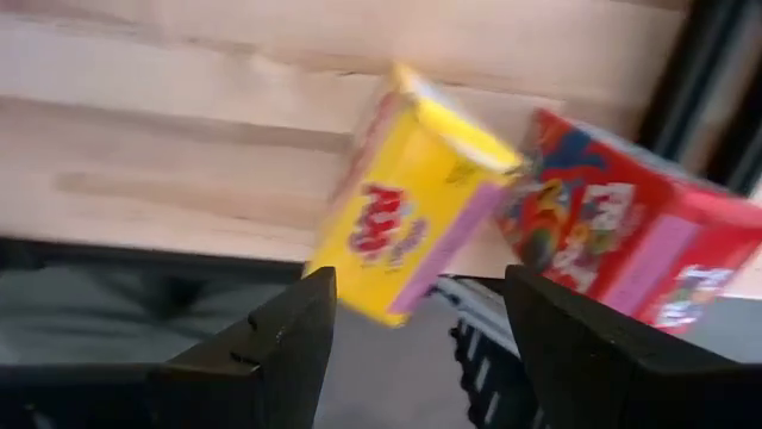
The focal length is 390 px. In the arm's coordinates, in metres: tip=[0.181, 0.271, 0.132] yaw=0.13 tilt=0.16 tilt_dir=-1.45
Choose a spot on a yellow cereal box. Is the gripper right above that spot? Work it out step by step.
Yellow cereal box: pixel (432, 172)
Where the gripper would land: (423, 248)
Offset right in the picture ≈ 0.001 m
Offset up in the picture ≈ 0.025 m
Picture right, in the arm's axes = (cos(yaw), sin(yaw)) = (cos(0.13), sin(0.13)) = (0.992, 0.130)
Picture up, in the arm's axes = (-sin(yaw), cos(yaw)) = (-0.130, 0.992)
Move = offset right × picture right + offset up × picture up = 0.001 × (0.992, 0.130) + 0.025 × (-0.130, 0.992) = (-0.002, 0.025) m
Goal = tip + move = (0.181, 0.271) + (-0.002, 0.025) = (0.179, 0.296) m
Distance to move = √((-0.002)² + 0.025²) = 0.025 m
Lined up (within 0.02 m)? 0.025 ≥ 0.02, so no
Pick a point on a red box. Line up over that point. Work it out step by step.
Red box: pixel (631, 231)
Where the gripper would land: (423, 248)
Offset right in the picture ≈ 0.075 m
Offset up in the picture ≈ -0.004 m
Picture right, in the arm's axes = (cos(yaw), sin(yaw)) = (cos(0.13), sin(0.13)) = (0.992, 0.130)
Picture up, in the arm's axes = (-sin(yaw), cos(yaw)) = (-0.130, 0.992)
Move = offset right × picture right + offset up × picture up = 0.075 × (0.992, 0.130) + (-0.004) × (-0.130, 0.992) = (0.075, 0.006) m
Goal = tip + move = (0.181, 0.271) + (0.075, 0.006) = (0.256, 0.277) m
Distance to move = √(0.075² + 0.006²) = 0.075 m
Lined up already (within 0.02 m)? 0.075 ≥ 0.02, so no
